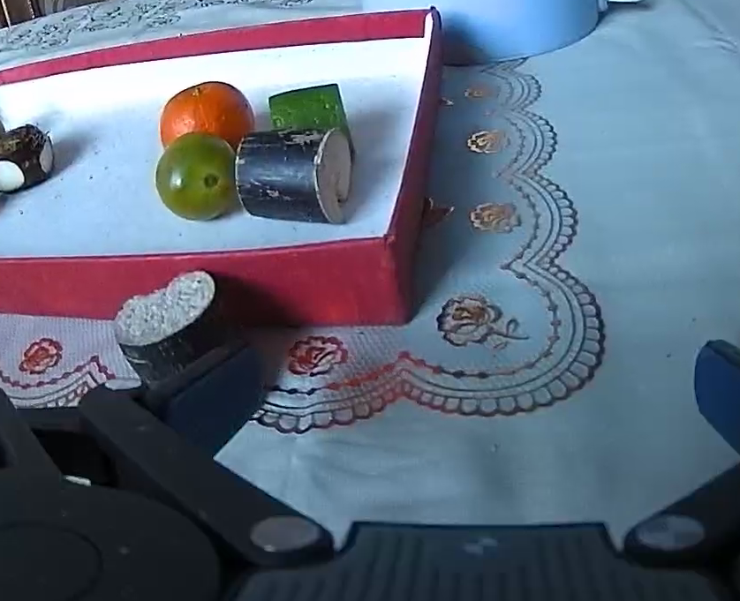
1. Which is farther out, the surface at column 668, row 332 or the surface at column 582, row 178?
the surface at column 582, row 178
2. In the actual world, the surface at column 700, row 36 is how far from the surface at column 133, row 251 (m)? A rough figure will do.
about 0.32 meters
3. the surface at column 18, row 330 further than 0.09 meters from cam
yep
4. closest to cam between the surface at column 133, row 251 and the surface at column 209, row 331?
the surface at column 209, row 331
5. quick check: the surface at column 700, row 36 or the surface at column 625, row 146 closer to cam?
the surface at column 625, row 146
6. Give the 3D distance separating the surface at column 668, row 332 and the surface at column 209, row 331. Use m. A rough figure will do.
about 0.13 meters
